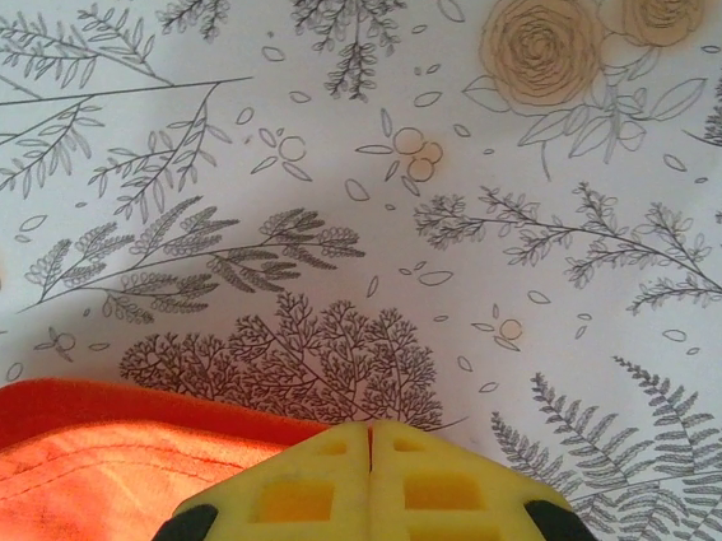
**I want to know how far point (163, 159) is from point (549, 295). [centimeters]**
13.4 centimeters.

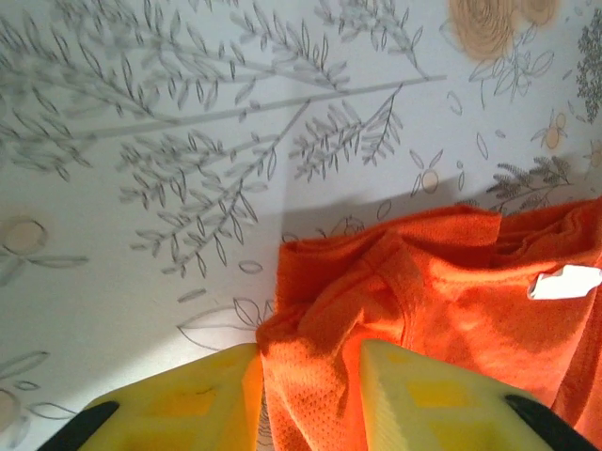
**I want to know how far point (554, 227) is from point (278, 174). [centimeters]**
13.0 centimeters.

